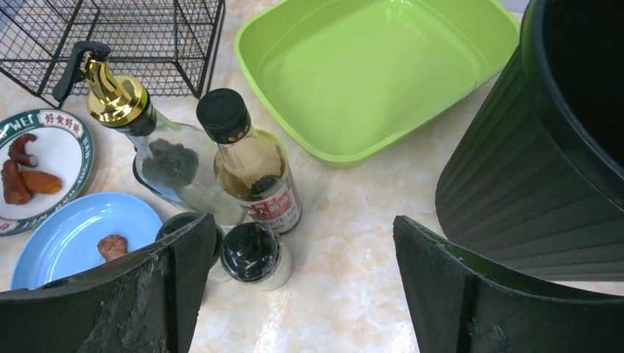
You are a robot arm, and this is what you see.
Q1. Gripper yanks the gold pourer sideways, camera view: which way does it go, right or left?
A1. right

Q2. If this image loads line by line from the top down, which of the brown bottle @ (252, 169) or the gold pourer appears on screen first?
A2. the gold pourer

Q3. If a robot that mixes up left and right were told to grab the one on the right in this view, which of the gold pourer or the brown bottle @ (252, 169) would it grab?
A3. the gold pourer

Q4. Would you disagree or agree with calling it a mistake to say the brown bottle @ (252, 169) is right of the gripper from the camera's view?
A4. agree

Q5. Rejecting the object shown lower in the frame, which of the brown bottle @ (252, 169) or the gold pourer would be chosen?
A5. the gold pourer

